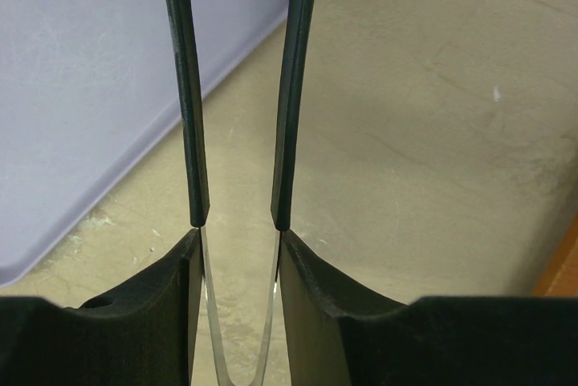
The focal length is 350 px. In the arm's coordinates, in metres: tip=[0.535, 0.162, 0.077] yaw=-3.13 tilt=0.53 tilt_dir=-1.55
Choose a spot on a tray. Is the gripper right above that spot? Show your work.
Tray: at (38, 104)
Spot straight below the gripper: (242, 188)
Gap right in the image ≈ -0.106 m
Gap up in the image ≈ 0.048 m
Image right, in the arm's axes = (cos(yaw), sin(yaw)) = (cos(-3.13), sin(-3.13)) = (-1.000, -0.012)
Image up, in the arm's axes = (-sin(yaw), cos(yaw)) = (0.012, -1.000)
Move = gap right × image right + gap up × image up = -0.106 × (-1.000, -0.012) + 0.048 × (0.012, -1.000) = (0.107, -0.047) m
Goal = tip + move = (0.535, 0.162) + (0.107, -0.047) = (0.642, 0.115) m
Distance to move = √(0.107² + (-0.047)²) = 0.117 m
Lined up (within 0.02 m)? 0.117 ≥ 0.02, so no
